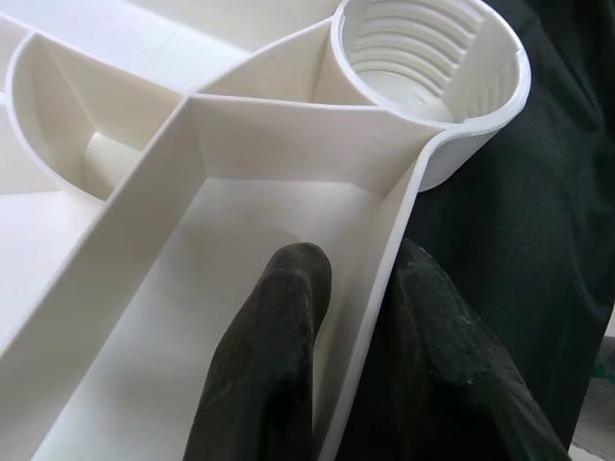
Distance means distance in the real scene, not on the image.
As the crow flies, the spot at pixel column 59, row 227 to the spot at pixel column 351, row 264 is 4 inches.
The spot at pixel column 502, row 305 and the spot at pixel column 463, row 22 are 3 inches apart.
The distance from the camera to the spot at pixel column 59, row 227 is 5 inches.
